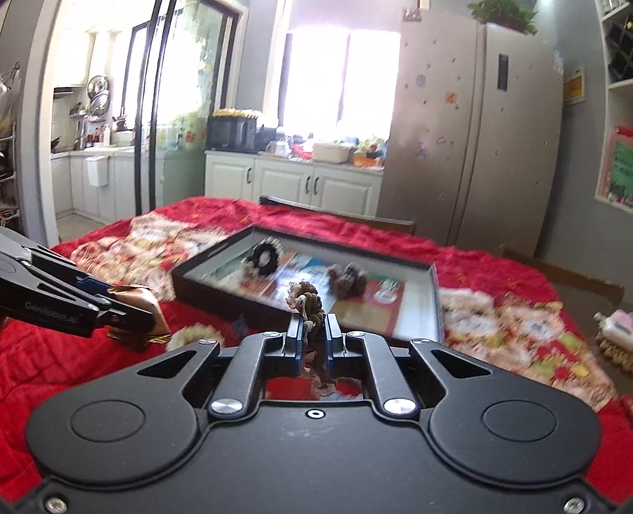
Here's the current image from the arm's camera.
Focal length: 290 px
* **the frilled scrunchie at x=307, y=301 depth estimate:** 0.13 m
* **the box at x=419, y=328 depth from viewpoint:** 0.33 m
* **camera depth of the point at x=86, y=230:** 2.34 m
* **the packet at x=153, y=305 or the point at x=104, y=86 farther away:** the point at x=104, y=86
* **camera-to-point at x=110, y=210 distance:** 2.43 m
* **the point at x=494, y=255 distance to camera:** 1.31 m
